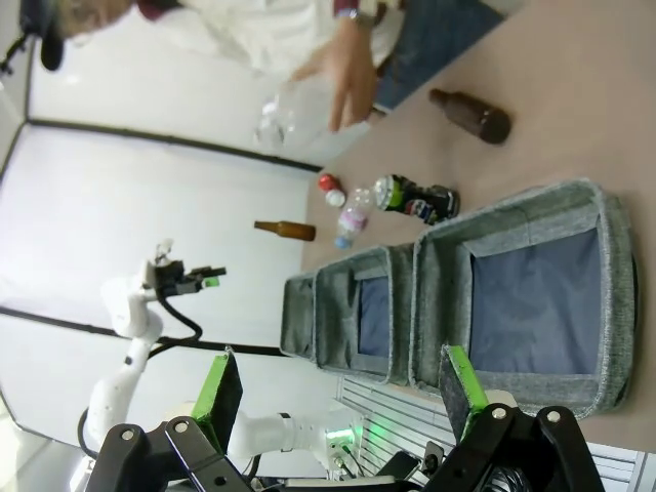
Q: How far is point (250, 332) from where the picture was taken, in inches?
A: 62.9 in.
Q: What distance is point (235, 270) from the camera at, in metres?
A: 1.663 m.
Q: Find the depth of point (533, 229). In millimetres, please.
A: 407 mm.
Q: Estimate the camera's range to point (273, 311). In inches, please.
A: 65.5 in.
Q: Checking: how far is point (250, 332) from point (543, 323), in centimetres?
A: 138.4 cm.
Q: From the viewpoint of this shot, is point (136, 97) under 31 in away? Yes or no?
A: No.
